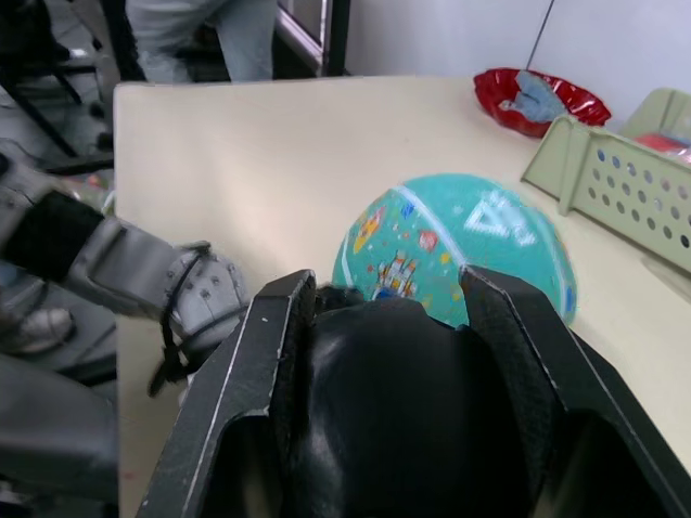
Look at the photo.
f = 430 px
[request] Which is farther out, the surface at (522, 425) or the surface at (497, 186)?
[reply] the surface at (497, 186)
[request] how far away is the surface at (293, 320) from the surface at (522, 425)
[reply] 4.3 centimeters
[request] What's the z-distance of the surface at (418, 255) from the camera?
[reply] 24.4 centimeters
